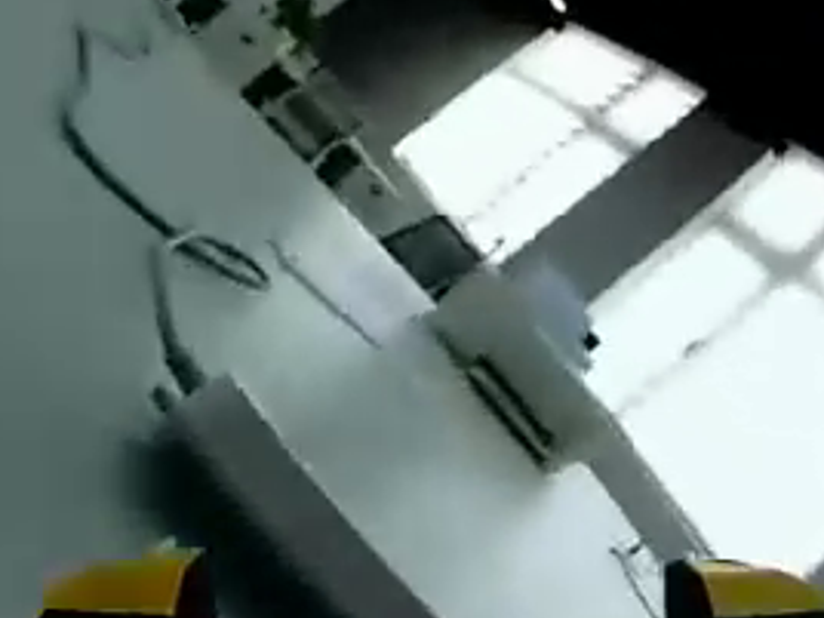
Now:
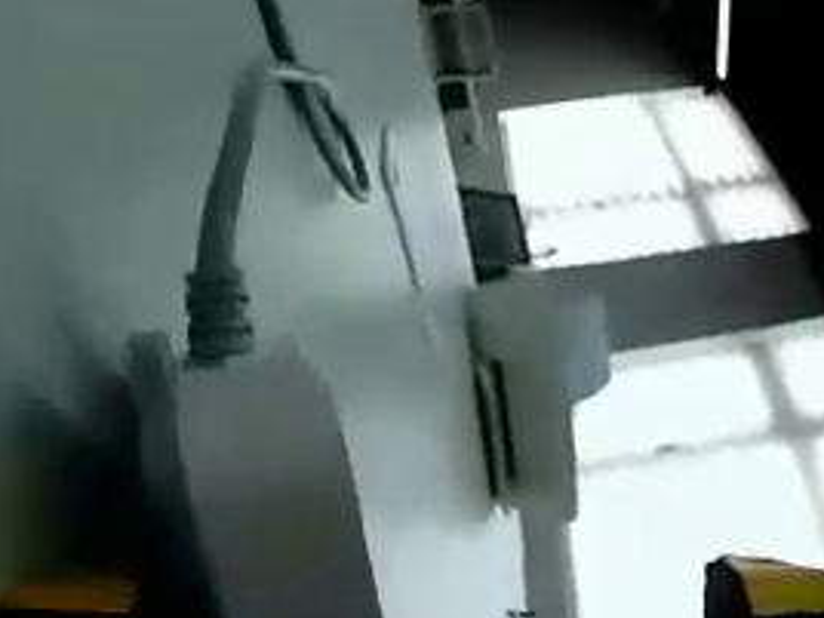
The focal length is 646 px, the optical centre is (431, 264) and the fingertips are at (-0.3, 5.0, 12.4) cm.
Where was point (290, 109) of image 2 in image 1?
[189, 261]
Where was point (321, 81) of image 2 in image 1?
[198, 232]
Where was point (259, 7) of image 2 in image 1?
[133, 209]
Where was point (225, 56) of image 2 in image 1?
[127, 249]
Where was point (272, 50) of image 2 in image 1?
[158, 231]
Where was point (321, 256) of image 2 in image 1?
[266, 368]
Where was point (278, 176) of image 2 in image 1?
[204, 313]
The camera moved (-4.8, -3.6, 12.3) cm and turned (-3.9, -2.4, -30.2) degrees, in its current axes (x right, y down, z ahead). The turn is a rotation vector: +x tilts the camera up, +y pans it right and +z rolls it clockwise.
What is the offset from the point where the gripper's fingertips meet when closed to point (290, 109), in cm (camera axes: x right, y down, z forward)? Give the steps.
Same point in image 1: (189, 261)
Lens distortion: too large to triangulate
Estimated depth: about 25.7 cm
Right of the camera: about -5.8 cm
Down from the camera: about -6.4 cm
Offset = (right, down, depth) - fingertips = (-5.8, -6.4, 25.7) - (-0.3, 5.0, 12.4) = (-5.5, -11.4, 13.3) cm
Would the fingertips close on that exact spot? no
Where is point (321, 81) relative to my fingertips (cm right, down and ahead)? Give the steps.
Same point in image 1: (198, 232)
Lens distortion: too large to triangulate
Estimated depth: about 28.0 cm
Right of the camera: about -5.0 cm
Down from the camera: about -8.2 cm
Offset = (right, down, depth) - fingertips = (-5.0, -8.2, 28.0) - (-0.3, 5.0, 12.4) = (-4.7, -13.2, 15.6) cm
Would the fingertips close on that exact spot? no
